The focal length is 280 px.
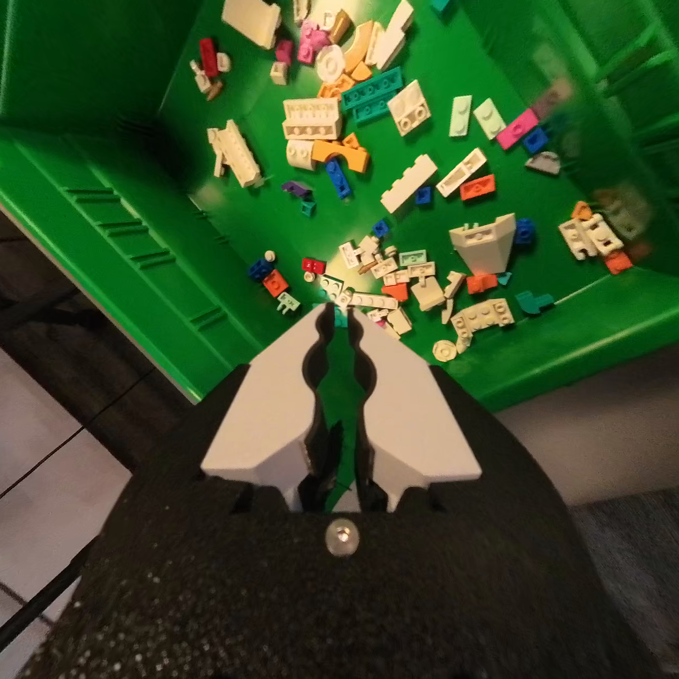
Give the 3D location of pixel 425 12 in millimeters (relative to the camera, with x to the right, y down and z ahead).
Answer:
(41, -155, 135)

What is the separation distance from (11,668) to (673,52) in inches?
105.97

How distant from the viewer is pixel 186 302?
0.172 metres

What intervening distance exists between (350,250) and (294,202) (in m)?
0.051

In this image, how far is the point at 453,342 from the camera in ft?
0.650

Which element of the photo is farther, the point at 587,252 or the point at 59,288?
the point at 59,288

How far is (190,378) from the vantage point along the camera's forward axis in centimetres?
15.4

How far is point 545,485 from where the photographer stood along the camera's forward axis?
0.202ft

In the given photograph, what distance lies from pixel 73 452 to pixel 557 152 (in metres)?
2.680

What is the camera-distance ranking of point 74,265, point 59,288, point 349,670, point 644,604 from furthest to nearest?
point 644,604 > point 59,288 > point 74,265 > point 349,670

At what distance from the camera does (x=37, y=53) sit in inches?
5.33

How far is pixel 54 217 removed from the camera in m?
0.144

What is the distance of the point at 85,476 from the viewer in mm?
1860

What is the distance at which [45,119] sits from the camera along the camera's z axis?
15.8 centimetres

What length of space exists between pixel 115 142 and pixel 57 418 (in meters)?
2.540

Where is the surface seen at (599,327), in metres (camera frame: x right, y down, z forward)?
(0.123, -0.006, 0.135)

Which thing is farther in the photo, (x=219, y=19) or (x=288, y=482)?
(x=219, y=19)

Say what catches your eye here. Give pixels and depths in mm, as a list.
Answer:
- orange arch [341,156]: 170 mm
- long white plate [371,302]: 199 mm
- teal plate [371,88]: 148 mm
- green bin [110,227]: 162 mm
- orange-red brick [481,283]: 169 mm
